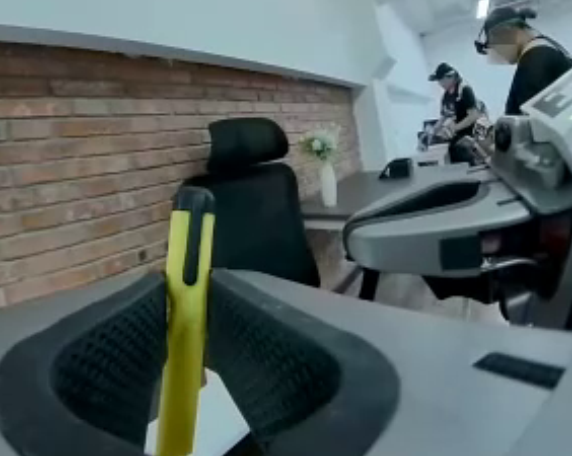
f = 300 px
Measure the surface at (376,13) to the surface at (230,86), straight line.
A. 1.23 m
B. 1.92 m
B.
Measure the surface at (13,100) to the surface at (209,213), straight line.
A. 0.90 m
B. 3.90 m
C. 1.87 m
A.
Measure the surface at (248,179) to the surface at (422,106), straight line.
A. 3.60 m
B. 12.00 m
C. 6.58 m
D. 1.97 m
A.
